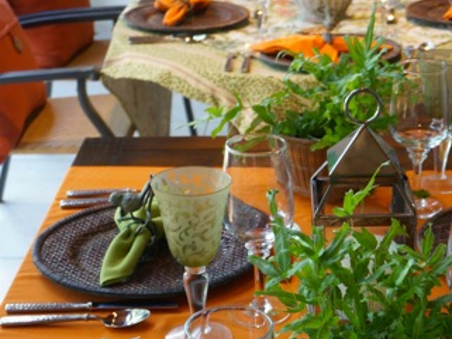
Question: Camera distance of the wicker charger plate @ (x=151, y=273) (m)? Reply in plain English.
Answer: In camera coordinates, the wicker charger plate @ (x=151, y=273) has a depth of 2.129 m.

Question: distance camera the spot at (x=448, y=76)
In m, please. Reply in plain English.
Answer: The z-distance from the camera to the spot at (x=448, y=76) is 2.255 m.

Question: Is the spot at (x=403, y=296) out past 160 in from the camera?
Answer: No

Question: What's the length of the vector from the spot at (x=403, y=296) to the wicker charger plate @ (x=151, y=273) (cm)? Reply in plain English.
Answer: Measured in 3D, the distance from the spot at (x=403, y=296) to the wicker charger plate @ (x=151, y=273) is 59.1 cm.

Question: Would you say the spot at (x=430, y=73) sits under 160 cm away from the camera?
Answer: No

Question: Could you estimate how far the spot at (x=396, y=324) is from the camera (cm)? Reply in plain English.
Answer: Relative to the camera, the spot at (x=396, y=324) sits at a depth of 160.9 cm.

